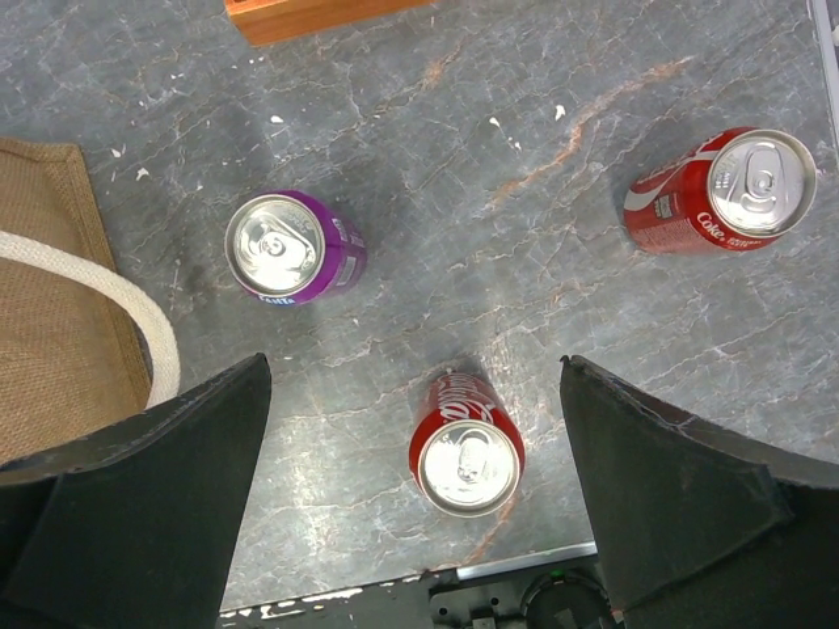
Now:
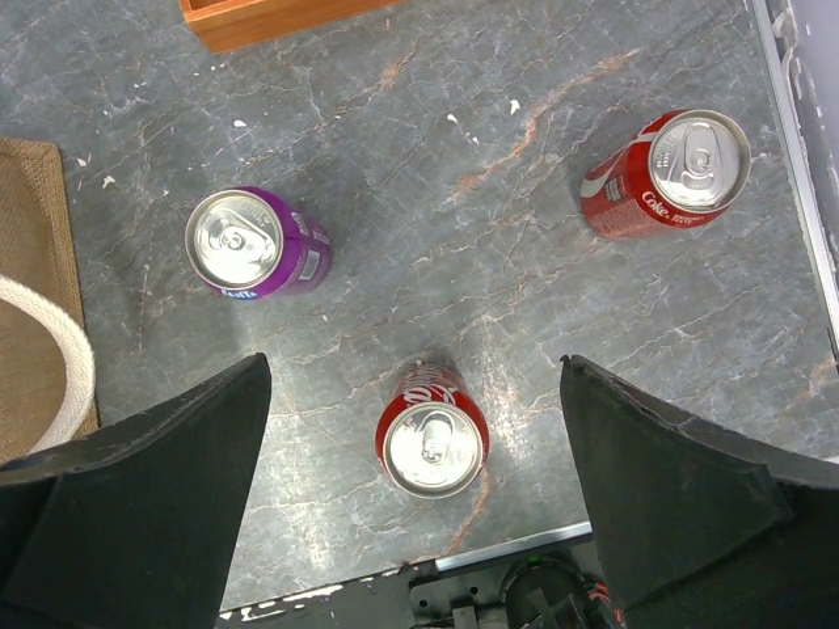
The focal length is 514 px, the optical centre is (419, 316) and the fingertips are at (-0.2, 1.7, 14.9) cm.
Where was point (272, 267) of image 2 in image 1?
[312, 275]
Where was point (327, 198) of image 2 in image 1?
[362, 199]
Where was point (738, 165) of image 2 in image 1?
[802, 189]
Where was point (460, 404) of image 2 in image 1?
[498, 422]
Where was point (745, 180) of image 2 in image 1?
[808, 205]
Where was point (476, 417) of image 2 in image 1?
[513, 436]
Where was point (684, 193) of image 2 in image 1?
[742, 215]
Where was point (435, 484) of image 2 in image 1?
[470, 502]
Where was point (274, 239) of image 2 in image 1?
[315, 246]
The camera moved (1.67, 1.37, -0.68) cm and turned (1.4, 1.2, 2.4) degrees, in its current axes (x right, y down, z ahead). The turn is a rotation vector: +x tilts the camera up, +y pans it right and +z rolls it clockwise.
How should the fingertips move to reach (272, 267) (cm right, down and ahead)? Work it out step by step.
Match in image 1: (312, 275)
Lens distortion: small
With the camera's turn undone = (312, 275) rotated by (-1.4, -1.2, -2.4) degrees = (300, 292)
Shift in x = 300 - 272 = 28 px
Pixels from centre = 300 - 419 = -119 px
Depth = (focal length · move right - pixels from centre · move ahead) / shift = (514 · 1.67 - (-119) · (-0.68)) / 28 = (858.38 - 80.92) / 28 = 777.46 / 28 = 27.8 cm
Right of the camera = (x - centre x) · depth / focal length = (272 - 419) · 27.8 / 514 = -8.0 cm
Down from the camera = (y - centre y) · depth / focal length = (267 - 316) · 27.8 / 514 = -2.7 cm
Offset = (right, down, depth) - fingertips = (-8.0, -2.7, 27.8) - (-0.2, 1.7, 14.9) = (-7.8, -4.4, 12.9) cm
Between the fingers? no
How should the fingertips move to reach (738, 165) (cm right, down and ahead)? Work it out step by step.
Match in image 1: (802, 189)
Lens distortion: small
With the camera's turn undone = (802, 189) rotated by (-1.4, -1.2, -2.4) degrees = (778, 189)
Shift in x = 778 - 738 = 40 px
Pixels from centre = 778 - 419 = 359 px
Depth = (focal length · move right - pixels from centre · move ahead) / shift = (514 · 1.67 - 359 · (-0.68)) / 40 = (858.38 - (-244.12)) / 40 = 1102.5 / 40 = 27.6 cm
Right of the camera ≈ 17.4 cm
Down from the camera ≈ -8.2 cm
Offset = (right, down, depth) - fingertips = (17.4, -8.2, 27.6) - (-0.2, 1.7, 14.9) = (17.6, -9.9, 12.7) cm
Between the fingers? no
